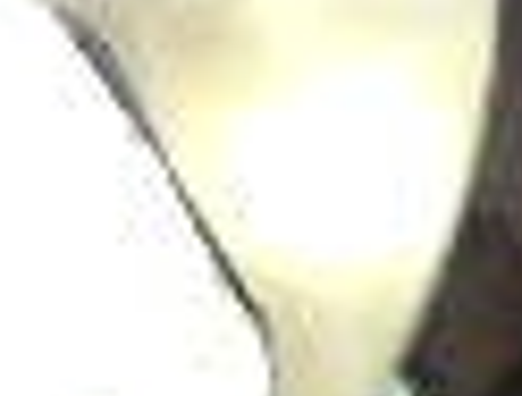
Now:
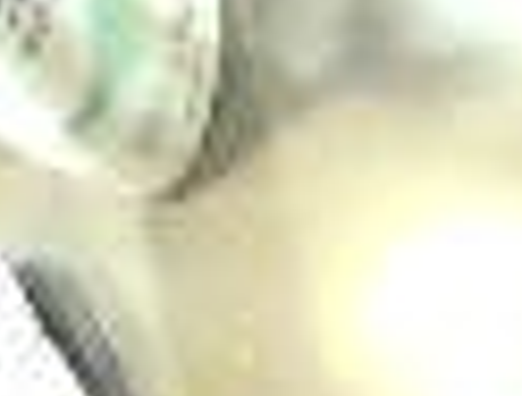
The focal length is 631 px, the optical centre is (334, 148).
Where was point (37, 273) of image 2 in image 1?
[67, 12]
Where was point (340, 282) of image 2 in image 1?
[287, 34]
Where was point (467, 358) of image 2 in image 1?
[349, 75]
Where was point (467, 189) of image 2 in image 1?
out of view
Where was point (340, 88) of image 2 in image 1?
out of view
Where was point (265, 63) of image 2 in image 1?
out of view
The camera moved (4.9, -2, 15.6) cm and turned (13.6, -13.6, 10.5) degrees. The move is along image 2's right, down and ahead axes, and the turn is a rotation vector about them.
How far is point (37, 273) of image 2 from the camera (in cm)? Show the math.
Same point in image 1: (67, 12)
Lens distortion: too large to triangulate
Depth by eye ~ 28.6 cm
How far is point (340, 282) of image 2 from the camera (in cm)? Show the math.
Same point in image 1: (287, 34)
Lens distortion: small
With the camera's turn undone = (287, 34) rotated by (-13.6, 13.6, -10.5) degrees = (431, 181)
Parallax in y = 181 - 282 = -101 px
Pixels from centre = 181 - 148 = 33 px
Depth = (focal length * move down - pixels from centre * move ahead) / parallax = (631 * (-2) - 33 * 15.6) / (-101) = (-1262 - 514.8) / (-101) = -1776.8 / (-101) = 17.6 cm
